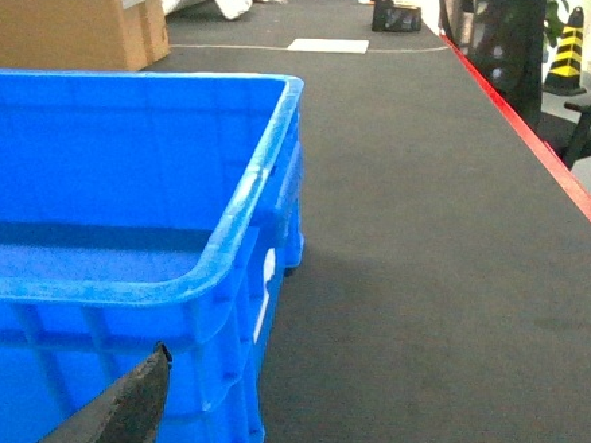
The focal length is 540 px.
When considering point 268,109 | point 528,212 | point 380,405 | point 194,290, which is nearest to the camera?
point 194,290

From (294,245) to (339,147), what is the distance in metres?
0.364

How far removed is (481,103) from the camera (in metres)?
1.005

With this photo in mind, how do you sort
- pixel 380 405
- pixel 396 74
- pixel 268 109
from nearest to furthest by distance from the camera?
pixel 380 405
pixel 268 109
pixel 396 74

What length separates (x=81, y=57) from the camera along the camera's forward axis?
115.6 cm

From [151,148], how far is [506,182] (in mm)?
466

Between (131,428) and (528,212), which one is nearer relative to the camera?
(131,428)

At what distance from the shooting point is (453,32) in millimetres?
1664

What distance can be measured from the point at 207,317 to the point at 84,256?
1.125 ft

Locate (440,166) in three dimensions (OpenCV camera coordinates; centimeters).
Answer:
(21.0, -7.9, 77.0)

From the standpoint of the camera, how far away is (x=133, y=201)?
553 millimetres

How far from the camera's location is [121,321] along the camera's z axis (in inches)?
8.88

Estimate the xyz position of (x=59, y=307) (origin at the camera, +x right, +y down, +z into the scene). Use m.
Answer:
(-0.096, 0.036, 0.224)

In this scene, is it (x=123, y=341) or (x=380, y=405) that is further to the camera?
(x=380, y=405)

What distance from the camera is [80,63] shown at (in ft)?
3.794

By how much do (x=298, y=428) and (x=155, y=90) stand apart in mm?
316

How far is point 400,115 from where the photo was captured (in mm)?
956

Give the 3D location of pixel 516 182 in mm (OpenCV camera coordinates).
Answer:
(300, -53, 718)

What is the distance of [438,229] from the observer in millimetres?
605

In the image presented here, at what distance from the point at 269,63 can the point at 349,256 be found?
0.832m

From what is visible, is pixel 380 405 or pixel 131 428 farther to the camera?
pixel 380 405

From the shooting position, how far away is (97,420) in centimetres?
8.1

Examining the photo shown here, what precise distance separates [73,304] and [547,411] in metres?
0.322
